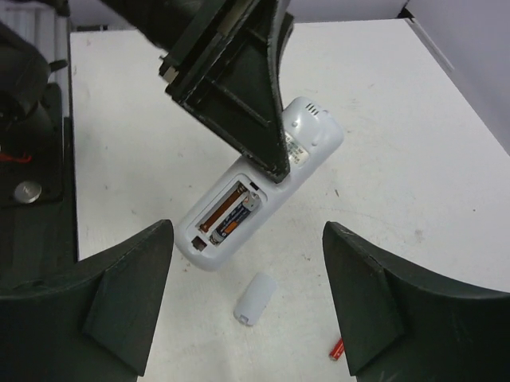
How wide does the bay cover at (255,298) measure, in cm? 3.0 cm
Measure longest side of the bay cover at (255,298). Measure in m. 0.062 m
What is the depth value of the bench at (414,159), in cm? 51.3 cm
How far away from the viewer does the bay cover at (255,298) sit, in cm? 36.5 cm
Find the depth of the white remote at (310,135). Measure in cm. 20.8 cm
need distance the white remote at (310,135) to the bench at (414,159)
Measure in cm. 38.2 cm
